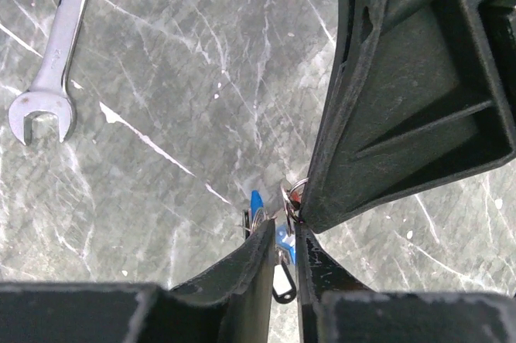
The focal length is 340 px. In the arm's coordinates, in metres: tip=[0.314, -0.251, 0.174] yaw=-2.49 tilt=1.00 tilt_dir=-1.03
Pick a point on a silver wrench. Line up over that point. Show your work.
Silver wrench: at (43, 100)
Going straight down, the gripper lands at: (263, 223)
Offset right in the picture ~ -0.183 m
Offset up in the picture ~ 0.099 m
Picture right, in the arm's axes = (cos(yaw), sin(yaw)) = (cos(-2.49), sin(-2.49)) = (-0.795, -0.606)
Picture up, in the arm's axes = (-sin(yaw), cos(yaw)) = (0.606, -0.795)
Move = offset right * picture right + offset up * picture up = -0.183 * (-0.795, -0.606) + 0.099 * (0.606, -0.795) = (0.205, 0.032) m
Target = tip + move = (0.314, -0.251) + (0.205, 0.032) = (0.519, -0.219) m
Length of the move = sqrt(0.205**2 + 0.032**2) = 0.207 m
Lined up to begin with (within 0.02 m)? 0.207 >= 0.02, so no
